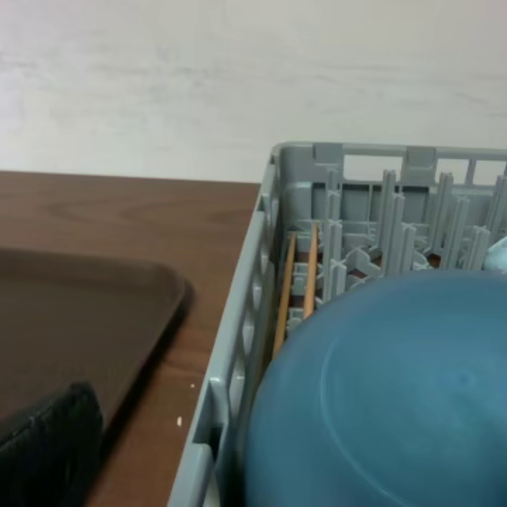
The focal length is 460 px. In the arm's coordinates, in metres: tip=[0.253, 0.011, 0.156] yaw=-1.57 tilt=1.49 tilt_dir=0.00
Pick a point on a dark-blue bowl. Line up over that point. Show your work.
Dark-blue bowl: at (461, 380)
Spot straight below the gripper: below the picture
Offset right in the picture: about 0.054 m
Offset up in the picture: about 0.060 m
Picture right, in the arm's axes = (cos(yaw), sin(yaw)) = (cos(-1.57), sin(-1.57)) = (0.001, -1.000)
Picture up, in the arm's axes = (-sin(yaw), cos(yaw)) = (1.000, 0.001)
Move = offset right * picture right + offset up * picture up = 0.054 * (0.001, -1.000) + 0.060 * (1.000, 0.001) = (0.060, -0.054) m
Goal = tip + move = (0.253, 0.011) + (0.060, -0.054) = (0.313, -0.043) m
Distance to move = sqrt(0.060^2 + (-0.054)^2) = 0.081 m
Already lined up (within 0.02 m)? 0.081 >= 0.02, so no
